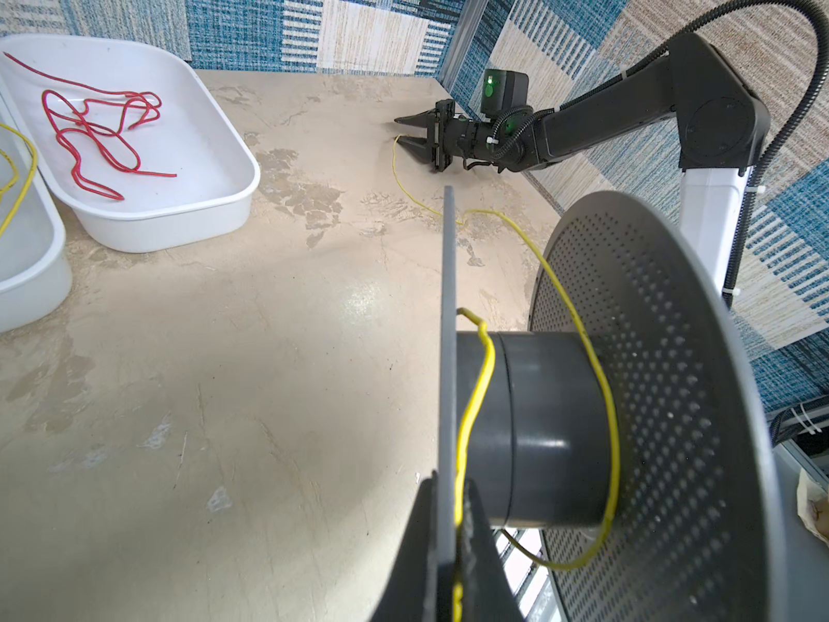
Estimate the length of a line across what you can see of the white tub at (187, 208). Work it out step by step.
Physical size: about 24.7 cm
Opposite edges: (57, 34), (198, 240)
Size in pixels = sqrt((198 - 57)^2 + (240 - 34)^2) = 250 px
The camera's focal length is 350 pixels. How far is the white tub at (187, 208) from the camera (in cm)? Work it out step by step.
Depth = focal length * physical size / size in pixels = 350 * 24.7 / 250 = 34.6 cm
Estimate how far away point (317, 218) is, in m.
0.47
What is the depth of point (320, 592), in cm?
27.4
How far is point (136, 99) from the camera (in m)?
0.42
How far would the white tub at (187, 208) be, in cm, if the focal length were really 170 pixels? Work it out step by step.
Depth = focal length * physical size / size in pixels = 170 * 24.7 / 250 = 16.8 cm
